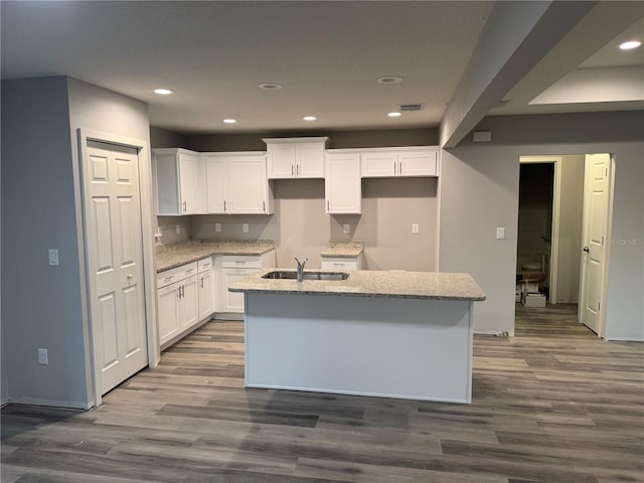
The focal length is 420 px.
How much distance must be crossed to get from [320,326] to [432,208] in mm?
2872

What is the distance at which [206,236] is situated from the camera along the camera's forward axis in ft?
19.7

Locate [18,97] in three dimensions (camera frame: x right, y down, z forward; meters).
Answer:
(-2.14, -1.02, 2.98)

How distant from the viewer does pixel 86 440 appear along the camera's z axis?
107 inches

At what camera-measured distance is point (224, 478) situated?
7.66 feet

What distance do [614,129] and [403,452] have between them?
12.8ft

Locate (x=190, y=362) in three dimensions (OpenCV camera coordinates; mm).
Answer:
(-1250, 1154, 4035)

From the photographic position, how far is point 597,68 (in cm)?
369

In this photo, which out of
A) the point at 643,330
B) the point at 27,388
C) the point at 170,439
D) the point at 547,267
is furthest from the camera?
the point at 547,267

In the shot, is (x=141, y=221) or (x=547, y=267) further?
(x=547, y=267)

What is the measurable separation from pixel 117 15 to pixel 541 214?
7365 mm

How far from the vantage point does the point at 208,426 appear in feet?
9.43

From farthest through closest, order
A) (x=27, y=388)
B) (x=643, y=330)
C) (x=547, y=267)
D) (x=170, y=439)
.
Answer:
(x=547, y=267) → (x=643, y=330) → (x=27, y=388) → (x=170, y=439)

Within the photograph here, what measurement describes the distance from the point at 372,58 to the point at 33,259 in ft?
9.10

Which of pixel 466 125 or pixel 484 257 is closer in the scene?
pixel 466 125

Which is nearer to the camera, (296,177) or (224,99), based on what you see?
(224,99)

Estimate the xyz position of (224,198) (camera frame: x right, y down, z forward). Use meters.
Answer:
(-1.28, -0.56, 5.58)

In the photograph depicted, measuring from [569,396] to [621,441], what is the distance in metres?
0.60

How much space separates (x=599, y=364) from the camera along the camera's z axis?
3.88m

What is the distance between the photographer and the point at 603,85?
3748mm

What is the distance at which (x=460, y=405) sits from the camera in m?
3.13

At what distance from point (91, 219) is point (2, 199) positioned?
2.06 feet

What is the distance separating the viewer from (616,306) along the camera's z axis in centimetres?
450
